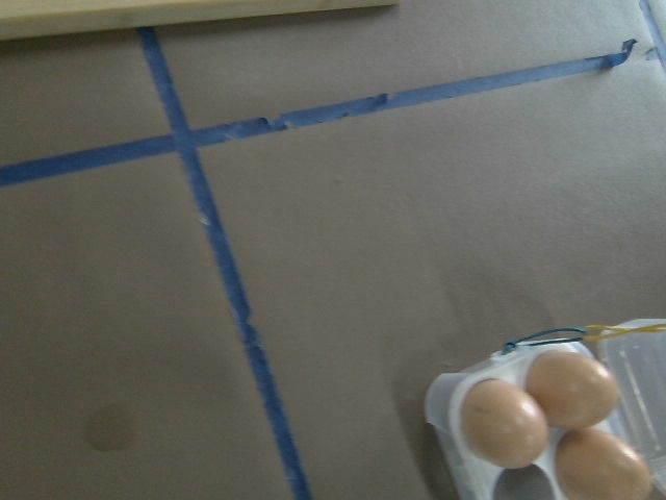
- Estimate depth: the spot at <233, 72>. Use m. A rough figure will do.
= 0.30
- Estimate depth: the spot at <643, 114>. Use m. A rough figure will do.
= 0.38
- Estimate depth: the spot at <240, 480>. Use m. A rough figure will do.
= 0.25
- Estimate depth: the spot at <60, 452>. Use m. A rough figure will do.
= 0.24
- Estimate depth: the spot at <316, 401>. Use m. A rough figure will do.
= 0.27
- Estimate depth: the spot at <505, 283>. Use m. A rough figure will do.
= 0.32
